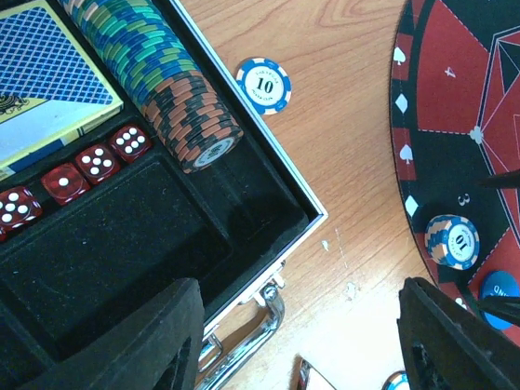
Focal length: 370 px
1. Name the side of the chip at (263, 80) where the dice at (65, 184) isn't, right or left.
right
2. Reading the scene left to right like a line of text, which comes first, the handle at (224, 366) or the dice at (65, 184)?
the dice
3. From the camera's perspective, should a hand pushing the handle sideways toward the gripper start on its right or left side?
left
